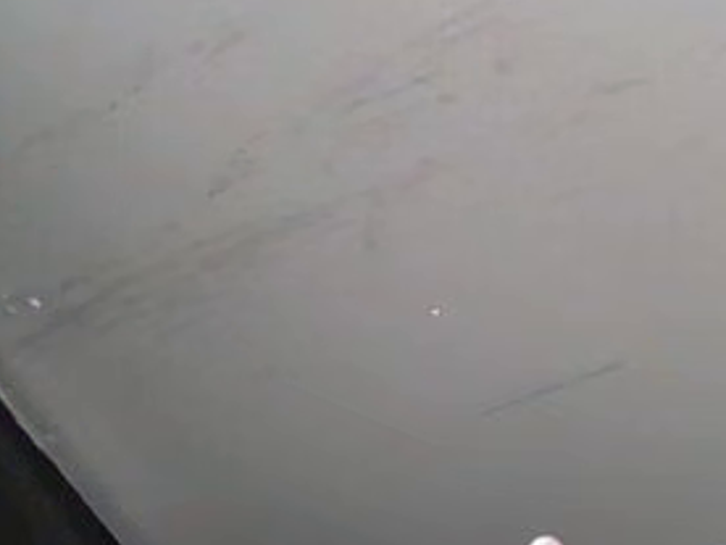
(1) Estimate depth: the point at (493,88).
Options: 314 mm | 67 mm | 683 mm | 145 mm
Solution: 683 mm
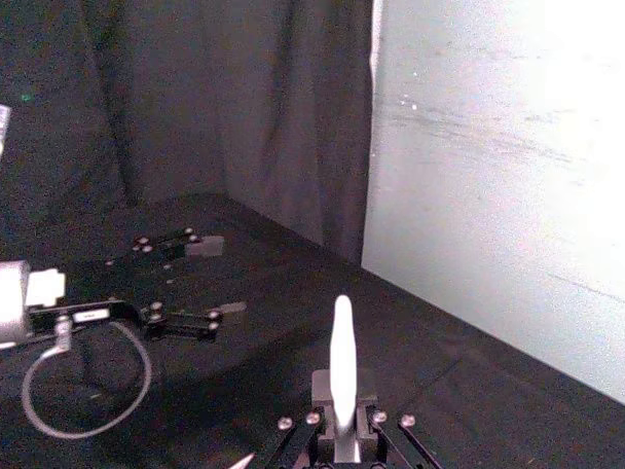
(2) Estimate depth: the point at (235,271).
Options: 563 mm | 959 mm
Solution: 563 mm
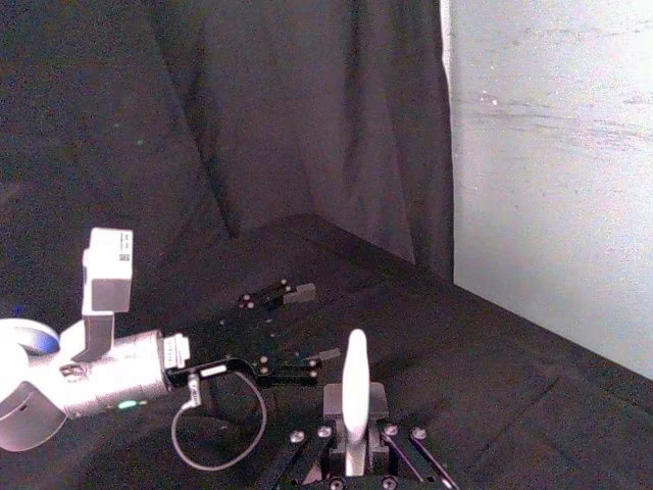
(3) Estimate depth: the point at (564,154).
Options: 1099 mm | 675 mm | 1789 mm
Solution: 675 mm
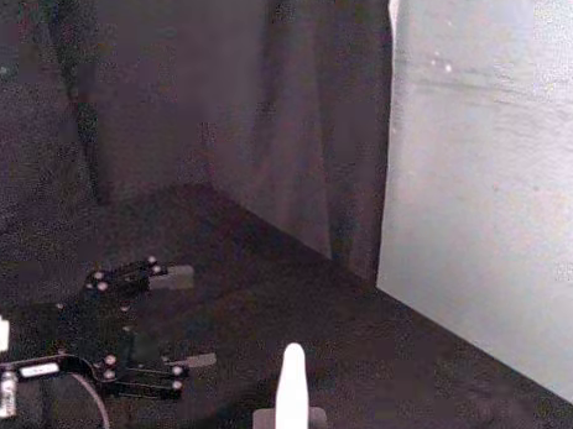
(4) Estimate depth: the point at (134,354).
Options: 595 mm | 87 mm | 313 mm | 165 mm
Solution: 313 mm
